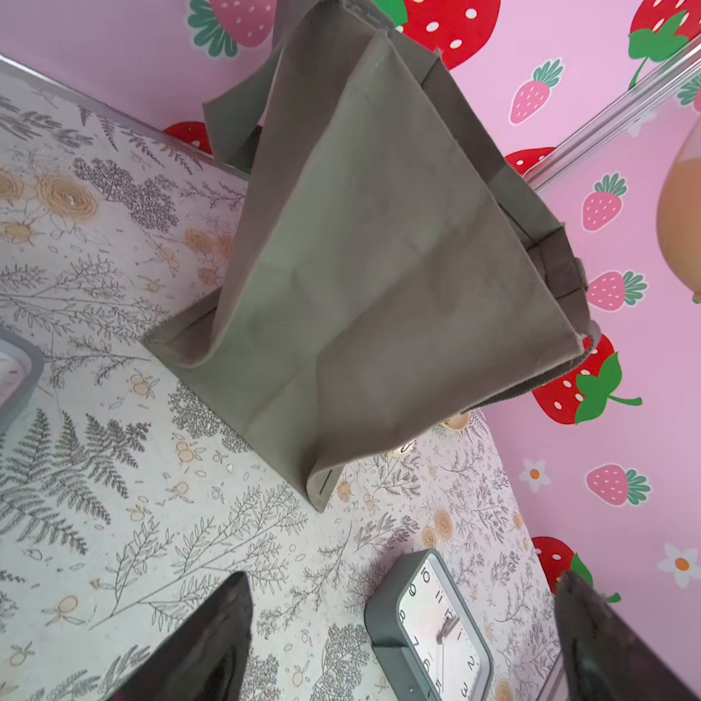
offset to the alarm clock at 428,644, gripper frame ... right 1.9cm, then down 31.0cm, then forward 16.2cm
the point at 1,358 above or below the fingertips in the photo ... above
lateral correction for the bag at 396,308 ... left 0.9cm
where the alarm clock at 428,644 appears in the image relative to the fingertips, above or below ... below
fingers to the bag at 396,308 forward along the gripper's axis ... 20.6cm
